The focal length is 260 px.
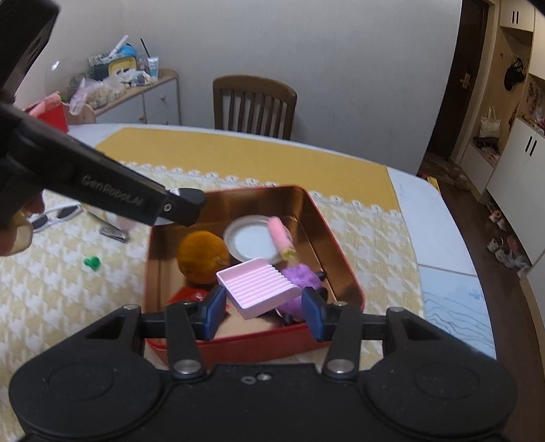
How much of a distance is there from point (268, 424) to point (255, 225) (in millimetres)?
270

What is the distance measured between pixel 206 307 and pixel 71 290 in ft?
0.846

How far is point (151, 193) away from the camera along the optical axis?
0.109 metres

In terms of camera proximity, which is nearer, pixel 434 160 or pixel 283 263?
pixel 283 263

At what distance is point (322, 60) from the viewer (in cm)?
95.4

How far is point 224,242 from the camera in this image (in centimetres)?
25.5

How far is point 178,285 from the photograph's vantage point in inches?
10.28

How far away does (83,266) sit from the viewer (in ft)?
0.867

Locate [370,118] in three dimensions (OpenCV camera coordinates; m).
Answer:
(0.456, -0.478, 1.080)

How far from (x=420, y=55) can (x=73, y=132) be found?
4.442 ft

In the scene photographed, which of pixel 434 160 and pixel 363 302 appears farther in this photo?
pixel 434 160

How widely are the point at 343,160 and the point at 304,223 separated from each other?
251 mm

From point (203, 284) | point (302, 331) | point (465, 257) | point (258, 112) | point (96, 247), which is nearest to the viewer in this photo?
point (302, 331)

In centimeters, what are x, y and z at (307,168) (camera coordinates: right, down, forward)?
(6.6, -9.7, 47.3)

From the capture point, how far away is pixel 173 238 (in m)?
0.306

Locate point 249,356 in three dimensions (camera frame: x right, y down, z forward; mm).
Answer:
(-19, 112, 194)

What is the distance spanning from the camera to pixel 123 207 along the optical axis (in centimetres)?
10.1

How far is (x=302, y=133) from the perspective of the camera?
3.940ft

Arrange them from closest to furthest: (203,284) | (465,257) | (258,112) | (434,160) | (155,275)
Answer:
(155,275)
(203,284)
(465,257)
(258,112)
(434,160)

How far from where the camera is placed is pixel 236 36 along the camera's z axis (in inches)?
36.80

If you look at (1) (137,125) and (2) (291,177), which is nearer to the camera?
(2) (291,177)

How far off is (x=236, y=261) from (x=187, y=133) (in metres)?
0.410

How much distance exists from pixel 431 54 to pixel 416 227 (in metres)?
0.977
